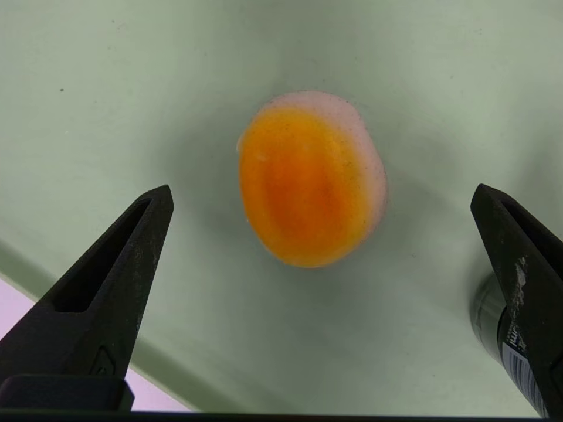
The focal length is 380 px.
How far does the camera sit from the dark cylindrical bottle @ 487,319? Answer in millimeters. A rough figure will do. -> 152
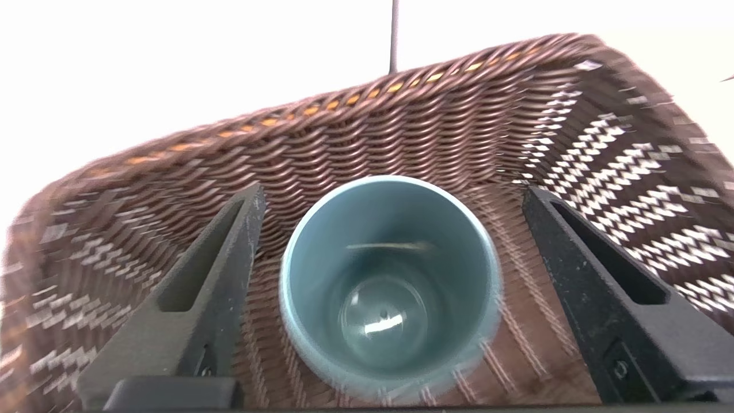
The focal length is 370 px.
How far does the camera sit from the surface at 29,358? Answer in millimeters. A rough figure will do. -> 142
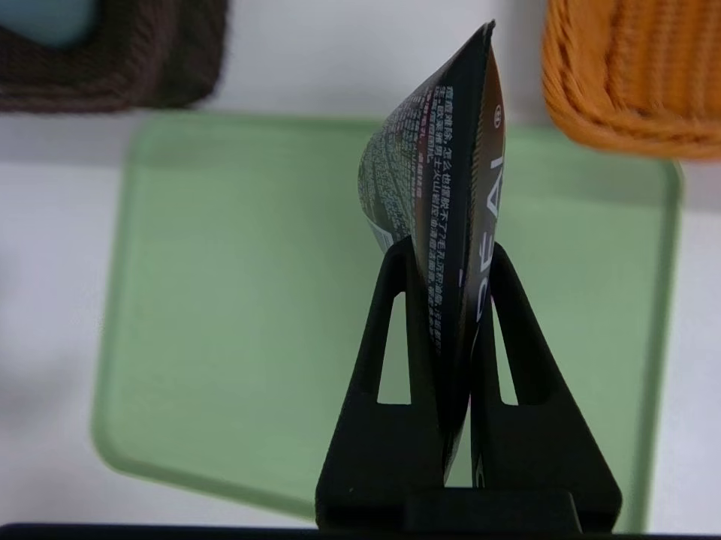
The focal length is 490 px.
How far does the camera sit from the surface at 515,229? Answer in millimeters. A rough figure will do. -> 301
